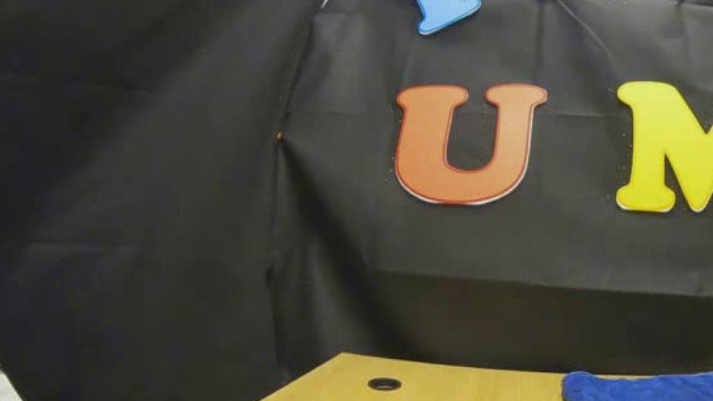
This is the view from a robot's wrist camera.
- How far away from the viewer does the blue cloth at [652, 396] sit? Use cm.
- 39.7 cm
- Give me the range from the camera to the surface at [151, 313]. Use cm.
- 70.1 cm
- Which of the surface at [562, 127] or the surface at [209, 54] is the shorter distance from the camera?
- the surface at [562, 127]
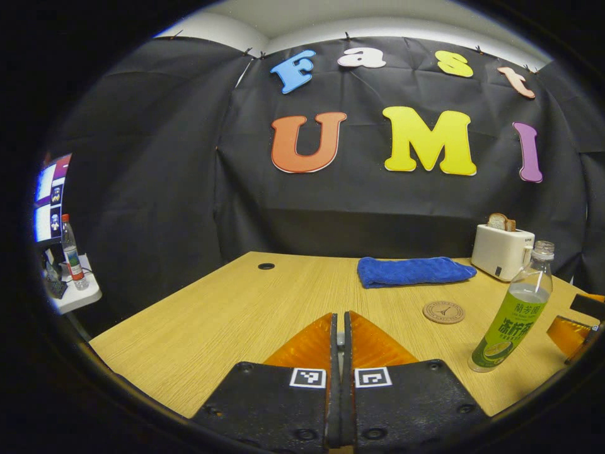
- How far away from the viewer does the round coaster at [443, 311] sit? Use cm.
- 27.1 cm
- Give me the range from the camera to the surface at [319, 331]. Use cm.
- 11.3 cm
- Which of the surface at [452, 290] or the surface at [393, 94] is the shorter distance from the camera?
- the surface at [452, 290]
